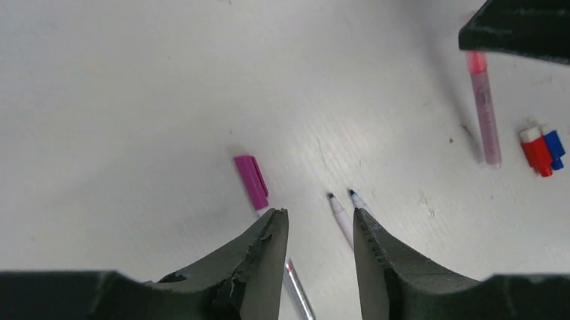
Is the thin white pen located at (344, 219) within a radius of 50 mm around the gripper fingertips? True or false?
false
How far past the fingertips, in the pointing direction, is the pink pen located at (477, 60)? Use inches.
5.0 in
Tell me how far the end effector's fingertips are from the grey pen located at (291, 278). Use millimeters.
113 mm
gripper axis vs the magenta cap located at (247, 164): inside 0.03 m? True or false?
false
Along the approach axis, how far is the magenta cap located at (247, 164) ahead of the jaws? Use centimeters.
7.2 cm
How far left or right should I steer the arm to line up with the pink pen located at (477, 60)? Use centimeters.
11.0 cm right
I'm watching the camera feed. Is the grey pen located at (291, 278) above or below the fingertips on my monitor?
below
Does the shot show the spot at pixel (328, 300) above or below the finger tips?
below
